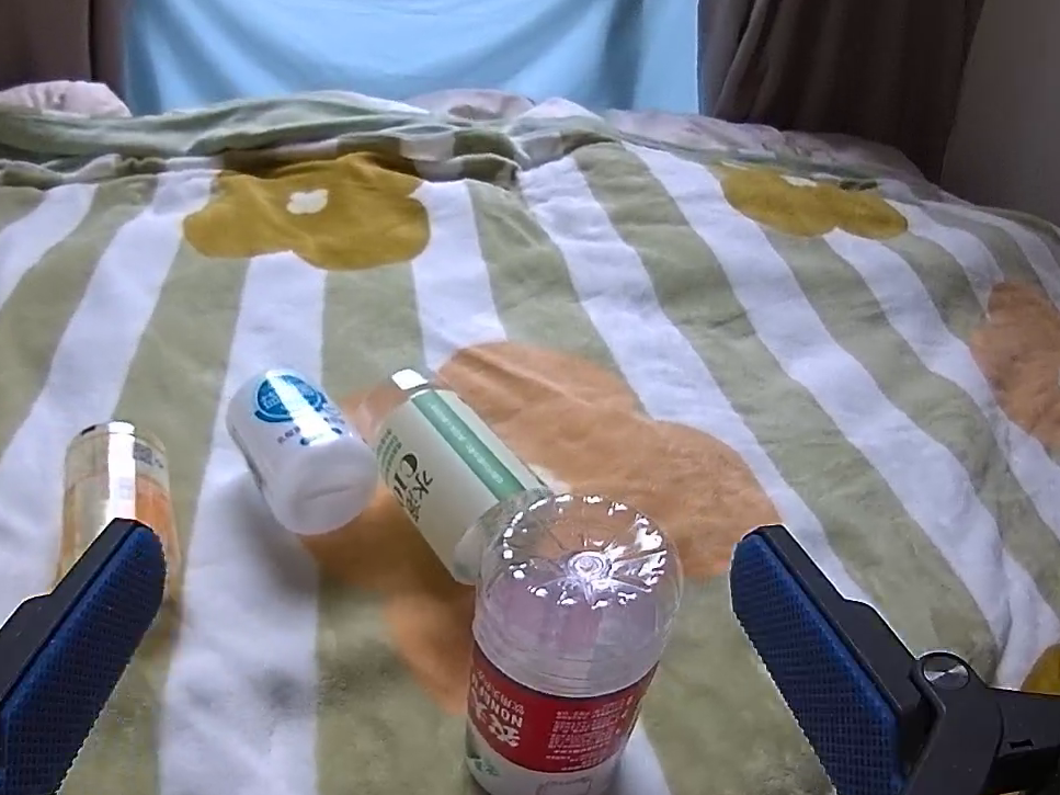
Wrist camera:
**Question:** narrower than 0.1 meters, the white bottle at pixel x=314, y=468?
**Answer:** yes

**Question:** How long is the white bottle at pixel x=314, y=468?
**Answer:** Roughly 0.092 meters.

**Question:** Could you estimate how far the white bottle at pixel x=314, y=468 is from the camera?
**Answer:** 0.314 meters, roughly.

